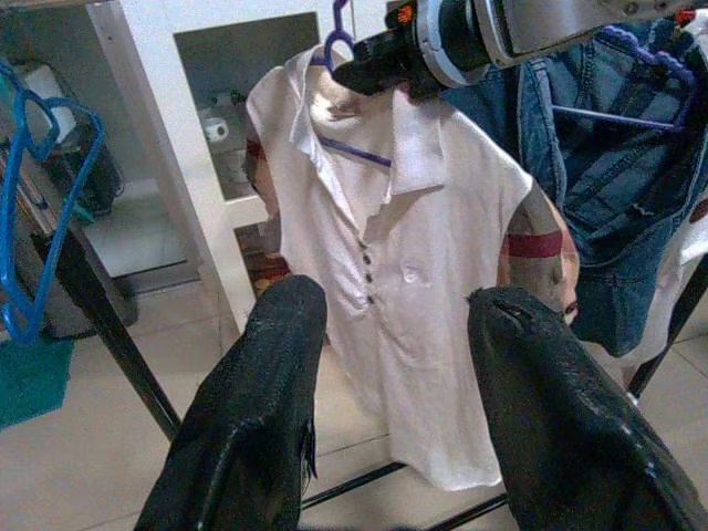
Depth reading at the shirt at <410, 276>? Estimated at 43.2cm.
Which is the far one, the spot at pixel <383, 145> or the spot at pixel <270, 115>? Looks like the spot at pixel <270, 115>.
How far into the scene is the spot at pixel <586, 80>, counting from the camera? Maybe 44.0cm.
What depth would a depth sensor at the camera report for the spot at pixel <465, 406>? That's 51.5cm.
What is the depth value of the spot at pixel <349, 179>? Roughly 44.6cm from the viewpoint.
